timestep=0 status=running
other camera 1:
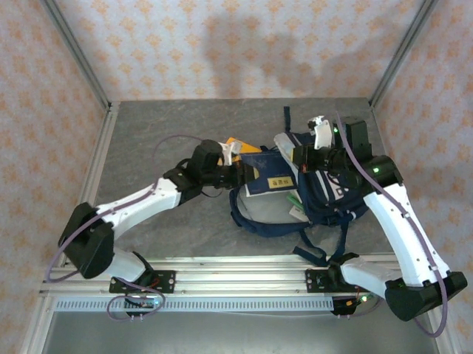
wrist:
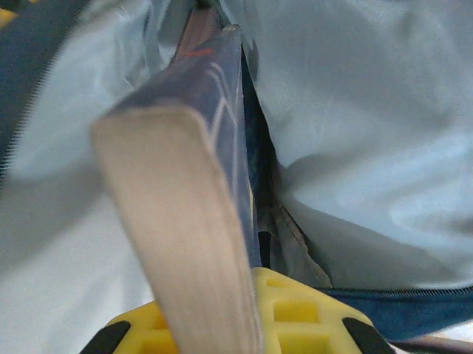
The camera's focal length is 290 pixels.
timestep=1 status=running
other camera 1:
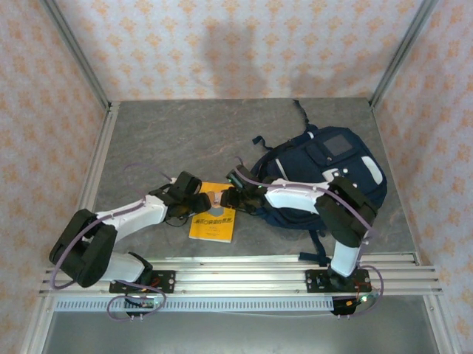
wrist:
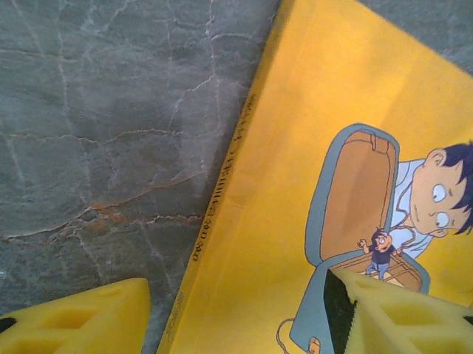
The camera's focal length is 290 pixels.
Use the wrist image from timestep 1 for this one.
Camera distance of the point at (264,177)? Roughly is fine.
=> 96 millimetres
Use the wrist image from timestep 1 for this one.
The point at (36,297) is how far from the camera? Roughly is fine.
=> 89 millimetres
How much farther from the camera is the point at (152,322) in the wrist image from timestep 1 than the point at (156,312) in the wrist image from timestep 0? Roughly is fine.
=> 37 millimetres
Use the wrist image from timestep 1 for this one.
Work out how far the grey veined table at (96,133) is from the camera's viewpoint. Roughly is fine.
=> 89 millimetres
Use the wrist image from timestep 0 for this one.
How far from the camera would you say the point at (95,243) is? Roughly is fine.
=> 257 millimetres
